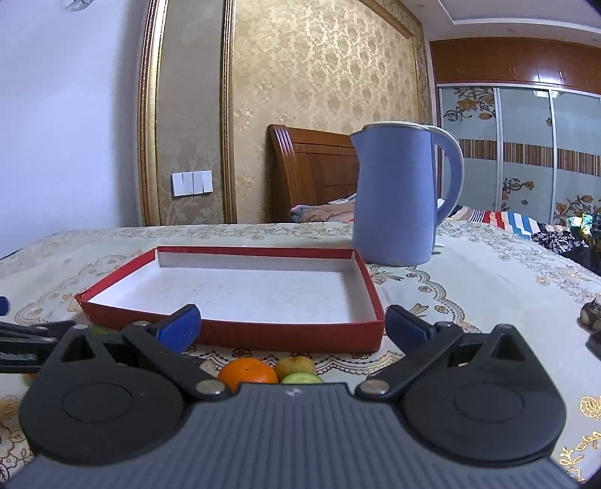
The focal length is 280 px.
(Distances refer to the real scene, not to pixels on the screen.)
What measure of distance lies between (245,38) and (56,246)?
122.3cm

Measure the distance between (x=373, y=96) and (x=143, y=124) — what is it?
172.1cm

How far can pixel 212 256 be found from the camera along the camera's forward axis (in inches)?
16.28

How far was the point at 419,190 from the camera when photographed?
41.2 cm

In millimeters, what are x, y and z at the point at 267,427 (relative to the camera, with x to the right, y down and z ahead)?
(-5, 36, 44)

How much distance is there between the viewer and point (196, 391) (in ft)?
0.17

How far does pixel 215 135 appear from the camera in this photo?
1.09m

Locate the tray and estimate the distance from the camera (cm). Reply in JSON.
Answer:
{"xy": [293, 339], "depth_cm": 22.5}

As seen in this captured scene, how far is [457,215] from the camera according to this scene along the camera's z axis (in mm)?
1795

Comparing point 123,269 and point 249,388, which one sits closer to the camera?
point 249,388

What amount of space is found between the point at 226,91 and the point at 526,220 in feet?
6.74

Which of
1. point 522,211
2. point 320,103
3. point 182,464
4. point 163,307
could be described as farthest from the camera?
point 522,211

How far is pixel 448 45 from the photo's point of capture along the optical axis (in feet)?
8.73

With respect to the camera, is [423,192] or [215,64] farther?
[215,64]

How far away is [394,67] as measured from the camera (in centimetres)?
211.2

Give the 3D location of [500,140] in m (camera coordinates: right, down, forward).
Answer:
(2.536, -1.195, 2.576)

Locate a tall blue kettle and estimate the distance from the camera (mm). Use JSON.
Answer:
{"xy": [398, 196], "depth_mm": 415}

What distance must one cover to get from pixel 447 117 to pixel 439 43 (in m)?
1.11

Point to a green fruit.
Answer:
(302, 378)

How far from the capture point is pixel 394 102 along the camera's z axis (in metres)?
2.15
